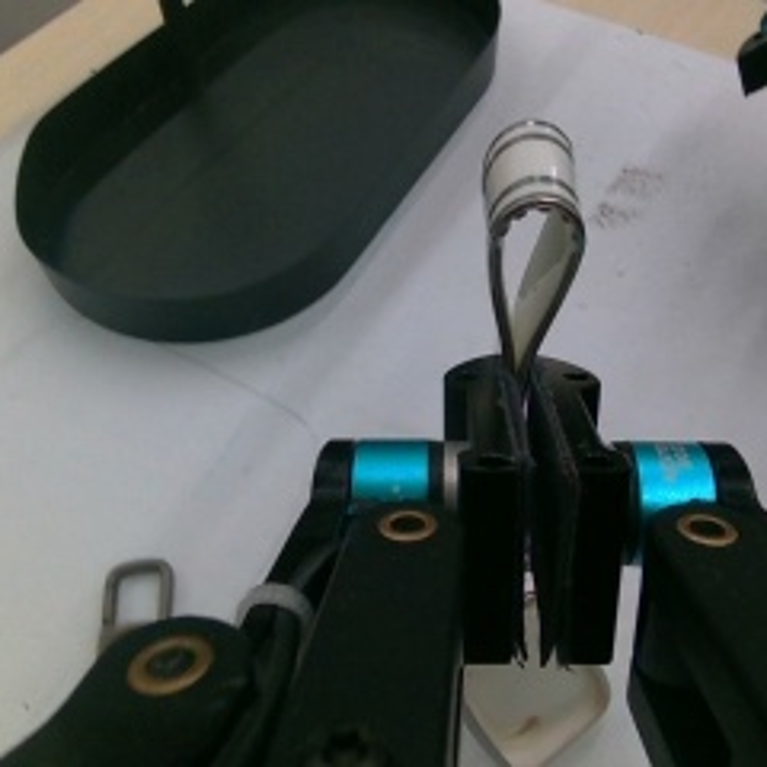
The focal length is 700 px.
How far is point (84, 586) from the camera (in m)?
0.233
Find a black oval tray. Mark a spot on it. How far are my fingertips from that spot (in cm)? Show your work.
Where the fingertips would meet: at (506, 429), depth ≈ 11.4 cm
Black oval tray: at (254, 177), depth ≈ 33.8 cm
Ahead = object depth - fingertip depth = 33.8 - 11.4 = 22.4 cm
Right of the fingertips ≈ -10.4 cm
Down from the fingertips ≈ -10.8 cm
Straight-line distance = √(ahead² + right² + down²) = √(22.4² + (-10.4)² + (-10.8)²) = 27.0 cm
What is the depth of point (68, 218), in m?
0.316
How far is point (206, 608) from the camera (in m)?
0.231
